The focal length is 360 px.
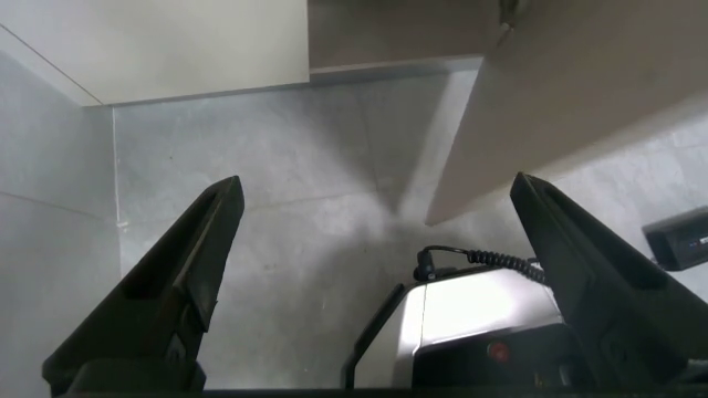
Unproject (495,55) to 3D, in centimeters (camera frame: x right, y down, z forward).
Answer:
(28.1, -28.7, 70.3)

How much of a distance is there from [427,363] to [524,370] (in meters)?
0.14

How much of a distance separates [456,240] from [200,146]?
1.989ft

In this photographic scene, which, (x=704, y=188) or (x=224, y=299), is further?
(x=704, y=188)

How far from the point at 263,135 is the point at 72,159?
356 mm

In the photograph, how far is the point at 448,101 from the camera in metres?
0.88

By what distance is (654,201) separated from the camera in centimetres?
89.1

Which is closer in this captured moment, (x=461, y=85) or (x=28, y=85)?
(x=28, y=85)

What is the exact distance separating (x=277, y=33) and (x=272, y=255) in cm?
43.4

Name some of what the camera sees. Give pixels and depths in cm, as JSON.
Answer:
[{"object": "floor", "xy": [289, 231], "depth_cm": 78.5}]

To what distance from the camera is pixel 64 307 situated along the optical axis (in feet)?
1.89

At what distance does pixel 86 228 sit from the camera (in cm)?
65.6

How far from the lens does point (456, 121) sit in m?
0.87

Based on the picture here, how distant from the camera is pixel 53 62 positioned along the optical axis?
0.54 metres

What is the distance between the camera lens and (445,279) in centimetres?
55.0

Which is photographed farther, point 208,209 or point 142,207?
point 142,207

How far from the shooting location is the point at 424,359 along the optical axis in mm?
529

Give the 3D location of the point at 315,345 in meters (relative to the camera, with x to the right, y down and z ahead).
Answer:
(-0.073, 0.295, 0.745)
